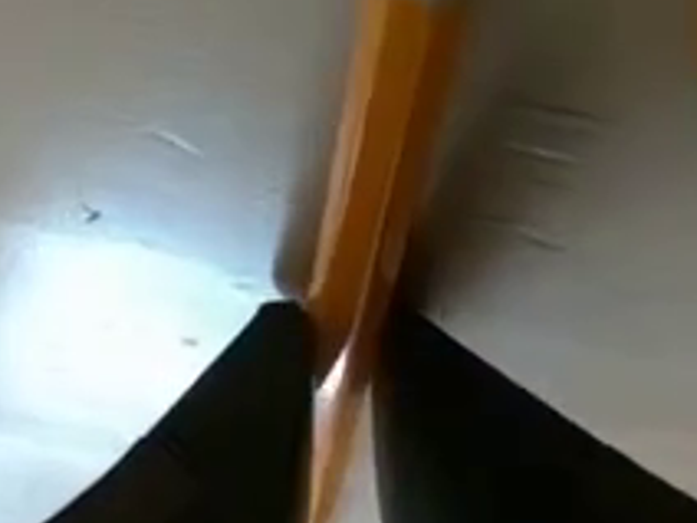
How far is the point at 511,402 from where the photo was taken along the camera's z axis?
0.083 meters

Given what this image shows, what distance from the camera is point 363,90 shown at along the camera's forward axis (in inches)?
3.41

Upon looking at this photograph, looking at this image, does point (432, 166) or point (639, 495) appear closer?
point (639, 495)

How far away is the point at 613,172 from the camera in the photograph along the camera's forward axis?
8.8cm

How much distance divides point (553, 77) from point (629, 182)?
11 mm

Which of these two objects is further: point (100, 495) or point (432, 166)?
point (432, 166)

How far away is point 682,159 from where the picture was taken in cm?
8.7

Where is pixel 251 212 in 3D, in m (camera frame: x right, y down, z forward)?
(-0.009, -0.004, 0.095)

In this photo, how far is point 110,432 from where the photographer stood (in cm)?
12.1

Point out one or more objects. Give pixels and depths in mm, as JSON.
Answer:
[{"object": "pencil", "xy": [383, 116], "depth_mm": 87}]

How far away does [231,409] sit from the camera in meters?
0.080

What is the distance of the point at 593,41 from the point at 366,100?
0.018 m

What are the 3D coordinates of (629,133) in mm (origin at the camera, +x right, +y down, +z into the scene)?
(22, -10, 86)

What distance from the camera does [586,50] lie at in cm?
8.3

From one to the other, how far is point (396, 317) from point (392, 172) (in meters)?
0.015

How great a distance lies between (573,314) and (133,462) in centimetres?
4.3

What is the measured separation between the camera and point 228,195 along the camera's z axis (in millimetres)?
93
